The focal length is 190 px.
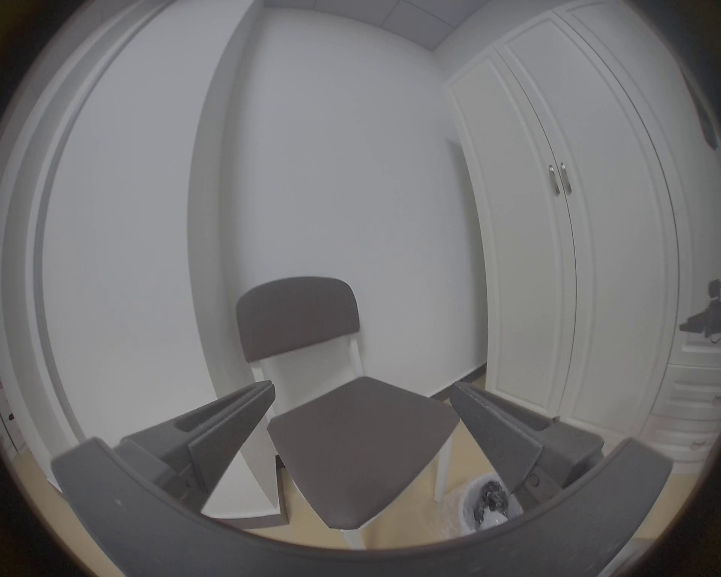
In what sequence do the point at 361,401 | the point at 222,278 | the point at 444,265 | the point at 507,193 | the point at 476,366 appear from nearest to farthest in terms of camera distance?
the point at 361,401
the point at 222,278
the point at 507,193
the point at 444,265
the point at 476,366

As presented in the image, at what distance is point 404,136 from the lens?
868 millimetres

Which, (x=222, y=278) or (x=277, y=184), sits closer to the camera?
(x=222, y=278)

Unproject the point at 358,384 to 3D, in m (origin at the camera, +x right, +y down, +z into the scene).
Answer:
(-0.010, 0.316, 0.606)

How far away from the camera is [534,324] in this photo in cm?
61.3

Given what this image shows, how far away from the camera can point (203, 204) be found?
40.7cm

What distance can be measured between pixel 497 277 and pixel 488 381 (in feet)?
1.773

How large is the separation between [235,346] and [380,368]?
23.73 inches

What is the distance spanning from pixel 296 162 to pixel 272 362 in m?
0.767

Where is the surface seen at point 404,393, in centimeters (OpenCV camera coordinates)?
(12.6, 30.5, 51.9)

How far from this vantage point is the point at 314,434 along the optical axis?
0.386 m

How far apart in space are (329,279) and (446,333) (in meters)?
0.739

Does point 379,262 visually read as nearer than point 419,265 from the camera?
Yes

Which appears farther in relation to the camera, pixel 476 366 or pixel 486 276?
pixel 476 366

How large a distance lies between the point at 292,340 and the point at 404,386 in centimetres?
66.2

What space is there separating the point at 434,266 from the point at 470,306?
0.397 meters

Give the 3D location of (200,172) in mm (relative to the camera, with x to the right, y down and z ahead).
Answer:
(-418, -304, 365)

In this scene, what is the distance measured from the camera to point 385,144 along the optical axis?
32.40 inches

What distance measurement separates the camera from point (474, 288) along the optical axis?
1107 mm

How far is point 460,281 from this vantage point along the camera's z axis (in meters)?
1.044

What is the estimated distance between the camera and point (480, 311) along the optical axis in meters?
1.144

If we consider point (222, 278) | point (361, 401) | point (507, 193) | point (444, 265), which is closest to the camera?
point (361, 401)

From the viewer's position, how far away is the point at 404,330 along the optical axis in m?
0.886
